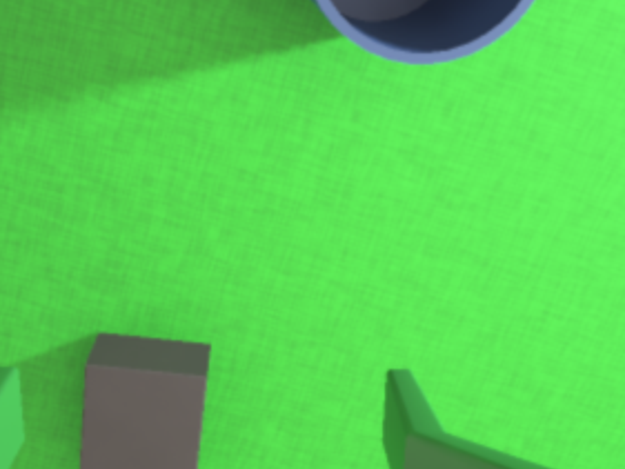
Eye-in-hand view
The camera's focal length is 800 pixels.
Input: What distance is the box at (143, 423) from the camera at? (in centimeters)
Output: 33.4 cm.
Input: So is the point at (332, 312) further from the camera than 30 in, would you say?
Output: no
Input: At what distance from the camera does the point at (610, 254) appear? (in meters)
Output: About 0.354 m.
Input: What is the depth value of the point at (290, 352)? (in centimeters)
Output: 36.1 cm.
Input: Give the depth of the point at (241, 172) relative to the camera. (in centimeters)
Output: Depth: 33.1 cm.
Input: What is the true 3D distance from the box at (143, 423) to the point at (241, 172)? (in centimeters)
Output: Approximately 11.3 cm.
